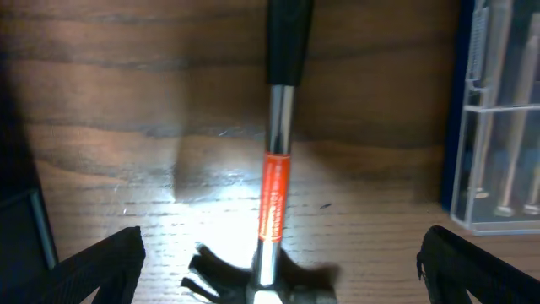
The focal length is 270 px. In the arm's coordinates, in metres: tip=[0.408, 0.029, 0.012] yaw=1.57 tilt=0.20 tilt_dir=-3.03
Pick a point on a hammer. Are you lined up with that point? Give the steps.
Hammer: pixel (274, 194)
Spot straight below the gripper: (267, 233)
Offset right in the image ≈ 0.002 m
Offset up in the image ≈ 0.017 m
Image right, in the arm's axes = (cos(yaw), sin(yaw)) = (cos(1.57), sin(1.57)) = (0.001, 1.000)
Image up, in the arm's axes = (-sin(yaw), cos(yaw)) = (-1.000, 0.001)
Move = offset right * image right + offset up * image up = 0.002 * (0.001, 1.000) + 0.017 * (-1.000, 0.001) = (-0.017, 0.002) m
New position = tip + move = (0.408, 0.029) + (-0.017, 0.002) = (0.391, 0.031) m
Length of the move = sqrt((-0.017)^2 + 0.002^2) = 0.017 m
Lined up (within 0.02 m)? 0.017 < 0.02, so yes
